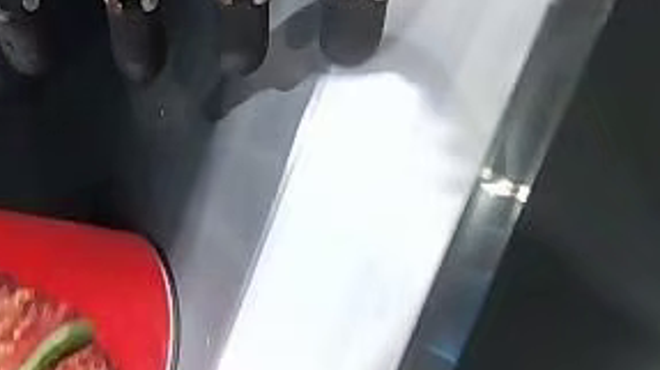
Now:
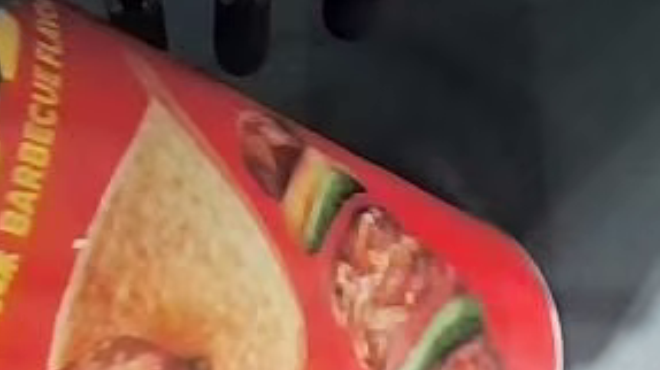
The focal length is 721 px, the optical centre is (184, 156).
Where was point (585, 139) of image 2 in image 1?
hidden
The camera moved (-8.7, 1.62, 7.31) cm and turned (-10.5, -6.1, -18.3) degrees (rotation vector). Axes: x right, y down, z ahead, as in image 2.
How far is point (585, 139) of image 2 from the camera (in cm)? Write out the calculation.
In image 1: hidden, so can't triangulate
Depth ~ 13.8 cm
